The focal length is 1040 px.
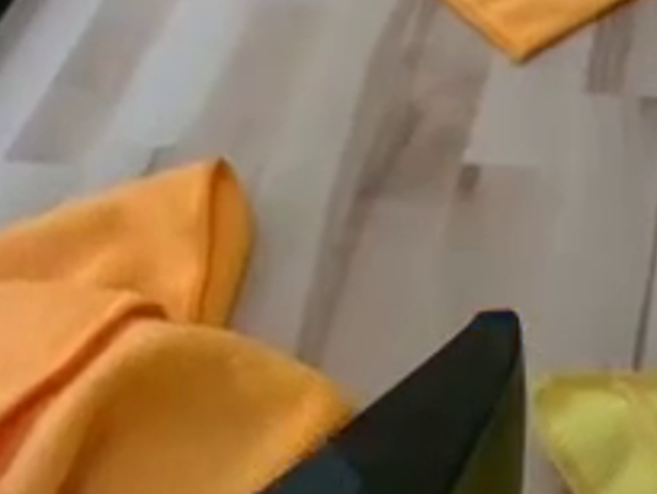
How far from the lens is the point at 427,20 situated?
497 mm

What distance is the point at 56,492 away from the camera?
35.5 centimetres

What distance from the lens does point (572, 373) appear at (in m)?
0.347

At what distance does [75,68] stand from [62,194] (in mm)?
80

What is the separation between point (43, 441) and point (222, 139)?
175 millimetres

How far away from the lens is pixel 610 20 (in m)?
0.464

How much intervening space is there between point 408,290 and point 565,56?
137 mm

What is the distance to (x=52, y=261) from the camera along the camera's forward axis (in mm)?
443

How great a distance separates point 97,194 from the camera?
0.489 meters

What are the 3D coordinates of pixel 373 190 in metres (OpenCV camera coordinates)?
(0.021, -0.024, 0.446)

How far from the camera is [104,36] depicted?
1.816ft

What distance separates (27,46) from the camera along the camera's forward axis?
56.6cm

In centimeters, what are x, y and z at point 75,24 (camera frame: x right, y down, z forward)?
(-12.6, -11.6, 56.6)

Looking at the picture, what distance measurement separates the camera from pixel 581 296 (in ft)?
1.266

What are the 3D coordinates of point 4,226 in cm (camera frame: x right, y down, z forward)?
(-13.7, -1.0, 49.2)

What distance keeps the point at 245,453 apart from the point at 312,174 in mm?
138

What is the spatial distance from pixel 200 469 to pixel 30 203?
7.15 inches
